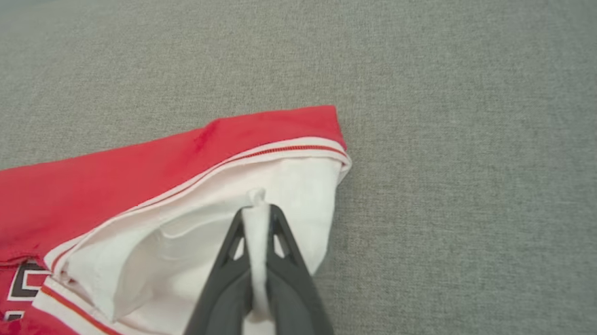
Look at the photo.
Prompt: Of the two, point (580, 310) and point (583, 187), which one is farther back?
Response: Point (583, 187)

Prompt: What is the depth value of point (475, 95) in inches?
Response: 8.2 inches

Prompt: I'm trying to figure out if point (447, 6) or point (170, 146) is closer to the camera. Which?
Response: Point (170, 146)

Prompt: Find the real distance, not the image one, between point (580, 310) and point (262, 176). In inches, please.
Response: 5.7 inches

